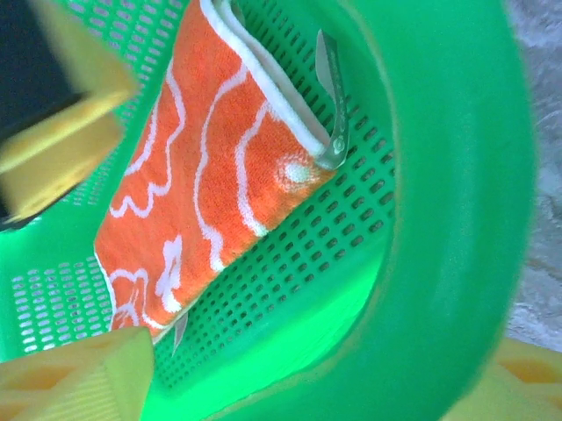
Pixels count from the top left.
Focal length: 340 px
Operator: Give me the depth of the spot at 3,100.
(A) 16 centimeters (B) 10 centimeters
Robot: B
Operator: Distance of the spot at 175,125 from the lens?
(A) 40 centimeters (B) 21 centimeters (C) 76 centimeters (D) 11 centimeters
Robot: B
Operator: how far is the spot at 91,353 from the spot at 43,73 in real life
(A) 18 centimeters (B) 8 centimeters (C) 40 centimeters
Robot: B
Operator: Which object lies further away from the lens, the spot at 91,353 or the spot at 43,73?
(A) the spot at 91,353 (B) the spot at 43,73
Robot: B
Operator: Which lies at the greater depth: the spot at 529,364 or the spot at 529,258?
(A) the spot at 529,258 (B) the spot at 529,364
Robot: A
